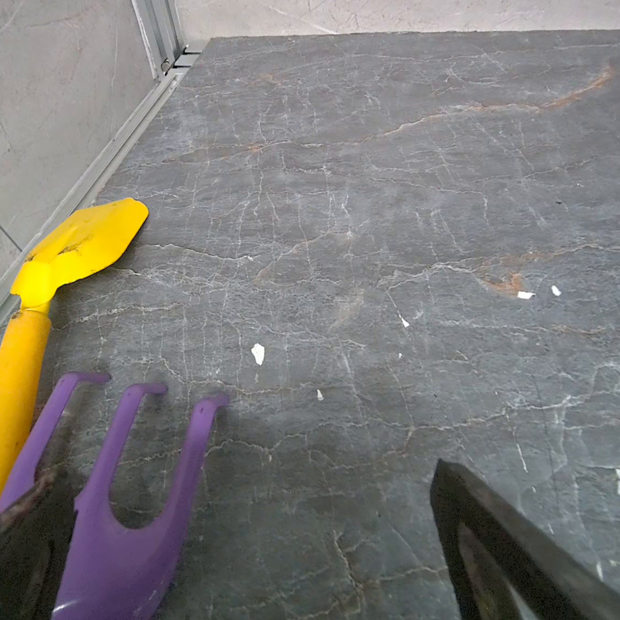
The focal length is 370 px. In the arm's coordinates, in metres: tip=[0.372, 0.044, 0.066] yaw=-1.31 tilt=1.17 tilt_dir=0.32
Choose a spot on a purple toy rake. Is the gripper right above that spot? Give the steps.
Purple toy rake: pixel (117, 566)
Where the gripper would land: (270, 534)
Offset right in the image ≈ -0.049 m
Offset up in the image ≈ -0.010 m
Image right, in the arm's axes = (cos(yaw), sin(yaw)) = (cos(-1.31), sin(-1.31)) = (0.258, -0.966)
Image up, in the arm's axes = (-sin(yaw), cos(yaw)) = (0.966, 0.258)
Move = offset right * image right + offset up * image up = -0.049 * (0.258, -0.966) + (-0.010) * (0.966, 0.258) = (-0.022, 0.045) m
New position = tip + move = (0.372, 0.044) + (-0.022, 0.045) = (0.350, 0.089) m
Length of the move = sqrt((-0.022)^2 + 0.045^2) = 0.050 m
Lined up (within 0.02 m)? 0.050 >= 0.02, so no
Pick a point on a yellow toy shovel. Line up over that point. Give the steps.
Yellow toy shovel: pixel (28, 340)
Where the gripper would land: (270, 534)
Offset right in the image ≈ -0.104 m
Offset up in the image ≈ 0.067 m
Image right, in the arm's axes = (cos(yaw), sin(yaw)) = (cos(-1.31), sin(-1.31)) = (0.258, -0.966)
Image up, in the arm's axes = (-sin(yaw), cos(yaw)) = (0.966, 0.258)
Move = offset right * image right + offset up * image up = -0.104 * (0.258, -0.966) + 0.067 * (0.966, 0.258) = (0.038, 0.118) m
New position = tip + move = (0.372, 0.044) + (0.038, 0.118) = (0.410, 0.162) m
Length of the move = sqrt(0.038^2 + 0.118^2) = 0.124 m
Lined up already (within 0.02 m)? 0.124 >= 0.02, so no
